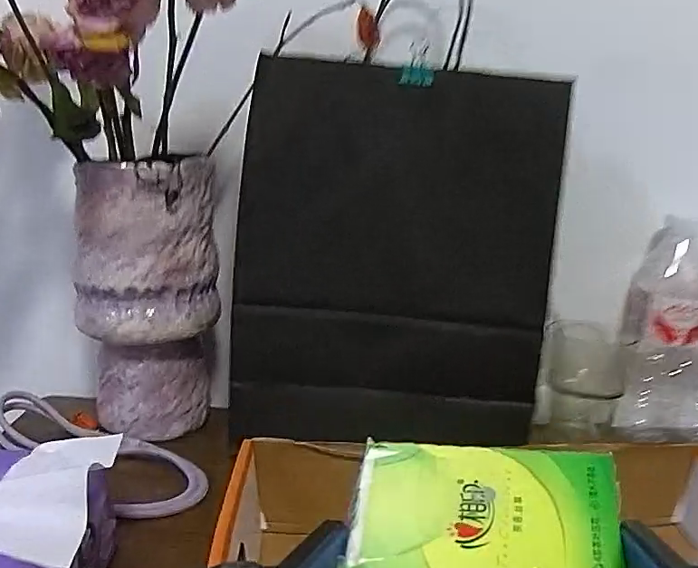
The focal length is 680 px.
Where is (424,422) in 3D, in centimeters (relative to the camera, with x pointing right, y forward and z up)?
(6.1, 54.8, -11.4)

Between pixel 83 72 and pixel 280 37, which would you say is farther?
pixel 280 37

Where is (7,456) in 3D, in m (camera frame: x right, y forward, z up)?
(-0.225, 0.388, -0.100)

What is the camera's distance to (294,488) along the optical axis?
43.9 centimetres

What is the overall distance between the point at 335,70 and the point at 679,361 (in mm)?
413

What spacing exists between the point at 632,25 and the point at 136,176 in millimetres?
461

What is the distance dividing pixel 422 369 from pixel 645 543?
1.387 ft

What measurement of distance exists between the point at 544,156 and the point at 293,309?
0.230 metres

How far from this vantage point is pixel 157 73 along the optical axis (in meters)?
0.616

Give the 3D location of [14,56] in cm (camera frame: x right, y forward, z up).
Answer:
(-29.6, 51.4, 20.0)

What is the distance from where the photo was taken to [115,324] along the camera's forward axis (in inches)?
21.17

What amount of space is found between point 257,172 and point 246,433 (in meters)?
0.213

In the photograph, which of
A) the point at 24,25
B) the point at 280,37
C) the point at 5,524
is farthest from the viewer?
the point at 280,37

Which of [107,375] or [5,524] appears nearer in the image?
[5,524]

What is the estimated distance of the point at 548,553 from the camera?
133 mm

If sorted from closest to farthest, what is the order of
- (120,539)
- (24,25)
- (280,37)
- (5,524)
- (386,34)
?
(5,524), (120,539), (24,25), (280,37), (386,34)

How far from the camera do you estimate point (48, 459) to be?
0.367 meters

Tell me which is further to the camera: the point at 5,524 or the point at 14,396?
the point at 14,396

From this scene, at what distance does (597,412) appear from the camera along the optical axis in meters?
0.595

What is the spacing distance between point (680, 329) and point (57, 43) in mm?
572

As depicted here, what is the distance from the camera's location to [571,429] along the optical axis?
605mm

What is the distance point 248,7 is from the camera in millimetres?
598

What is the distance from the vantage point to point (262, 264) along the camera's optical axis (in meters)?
0.537
